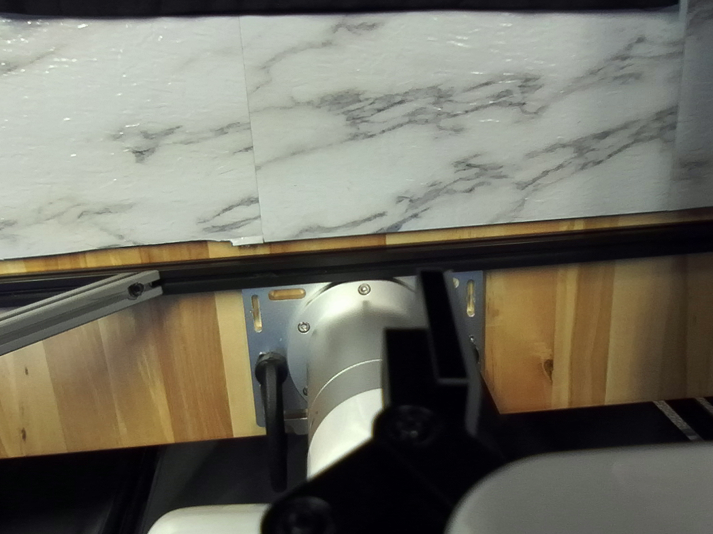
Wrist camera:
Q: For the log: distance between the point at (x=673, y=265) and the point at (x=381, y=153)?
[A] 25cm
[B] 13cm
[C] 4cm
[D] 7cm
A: A
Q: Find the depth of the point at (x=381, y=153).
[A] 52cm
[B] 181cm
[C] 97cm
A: A
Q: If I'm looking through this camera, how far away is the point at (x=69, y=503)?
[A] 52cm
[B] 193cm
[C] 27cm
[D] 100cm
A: D
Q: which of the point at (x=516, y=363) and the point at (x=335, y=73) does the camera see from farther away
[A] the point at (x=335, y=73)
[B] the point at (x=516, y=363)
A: B
